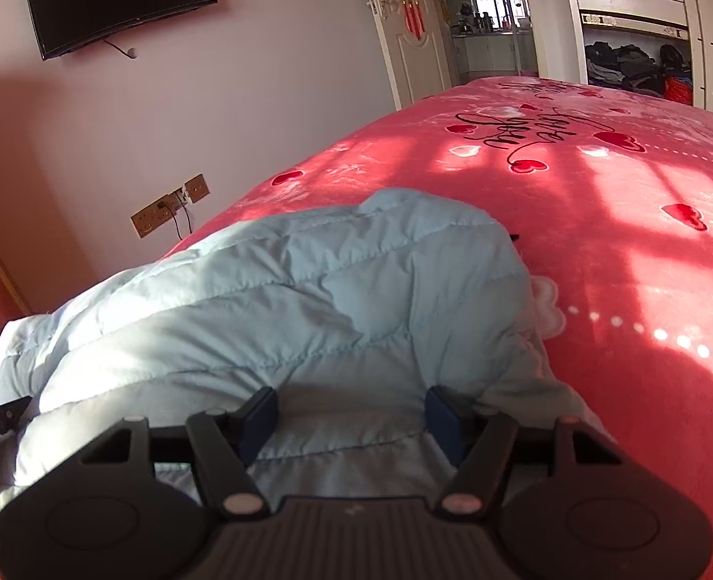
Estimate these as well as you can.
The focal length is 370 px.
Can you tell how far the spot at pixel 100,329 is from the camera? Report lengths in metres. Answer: 0.156
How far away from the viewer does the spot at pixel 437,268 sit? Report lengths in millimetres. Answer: 139
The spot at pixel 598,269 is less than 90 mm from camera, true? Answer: no
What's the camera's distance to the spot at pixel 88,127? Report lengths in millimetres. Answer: 838
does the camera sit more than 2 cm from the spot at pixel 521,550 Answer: yes
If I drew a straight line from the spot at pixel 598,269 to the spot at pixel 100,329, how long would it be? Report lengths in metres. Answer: 0.307
